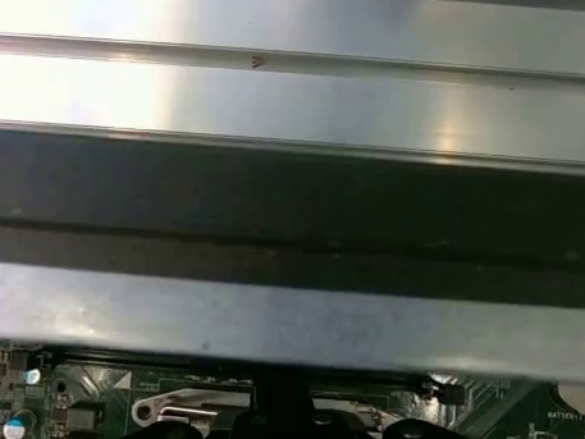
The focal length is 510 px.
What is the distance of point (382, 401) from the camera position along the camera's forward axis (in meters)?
0.194

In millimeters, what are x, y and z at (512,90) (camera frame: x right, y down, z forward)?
(98, -58, 233)

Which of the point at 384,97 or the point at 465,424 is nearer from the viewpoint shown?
the point at 465,424

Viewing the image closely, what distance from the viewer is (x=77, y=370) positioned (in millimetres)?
185

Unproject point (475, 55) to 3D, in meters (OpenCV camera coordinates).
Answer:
(0.082, -0.074, 0.230)

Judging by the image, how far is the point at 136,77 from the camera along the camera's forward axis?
0.728ft

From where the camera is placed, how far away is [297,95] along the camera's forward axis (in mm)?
228

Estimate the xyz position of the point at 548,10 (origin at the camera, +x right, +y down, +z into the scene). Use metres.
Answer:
(0.116, -0.095, 0.233)

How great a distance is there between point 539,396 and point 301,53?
0.548 feet

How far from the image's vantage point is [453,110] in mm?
232

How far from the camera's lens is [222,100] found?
0.738ft

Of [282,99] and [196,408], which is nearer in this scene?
[196,408]

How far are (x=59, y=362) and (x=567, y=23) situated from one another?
10.17 inches

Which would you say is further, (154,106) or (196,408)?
(154,106)

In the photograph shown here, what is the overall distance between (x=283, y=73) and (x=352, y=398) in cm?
13.8

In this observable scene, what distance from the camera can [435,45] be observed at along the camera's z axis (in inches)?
9.02

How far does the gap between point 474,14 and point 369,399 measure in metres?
0.172

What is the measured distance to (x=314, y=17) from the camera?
226 millimetres

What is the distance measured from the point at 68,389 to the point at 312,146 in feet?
0.458

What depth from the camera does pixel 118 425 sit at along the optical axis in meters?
0.186

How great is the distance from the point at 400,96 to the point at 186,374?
0.487ft
